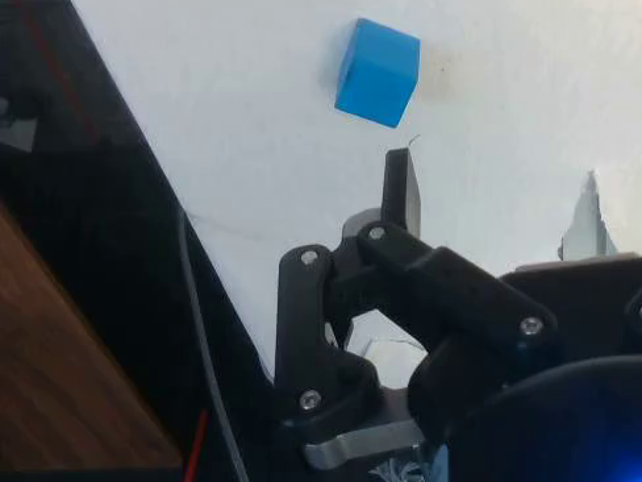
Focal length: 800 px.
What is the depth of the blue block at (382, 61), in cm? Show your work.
True size ≈ 6.7 cm
Opposite edges: (363, 118), (393, 31)
Size in pixels = √((393 − 363)² + (118 − 31)²) = 92 px
Distance from the camera = focal length × true size / size in pixels = 800 × 6.7 / 92 = 58.3 cm
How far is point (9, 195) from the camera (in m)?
1.787
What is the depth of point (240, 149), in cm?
68.4
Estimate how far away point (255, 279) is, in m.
0.811
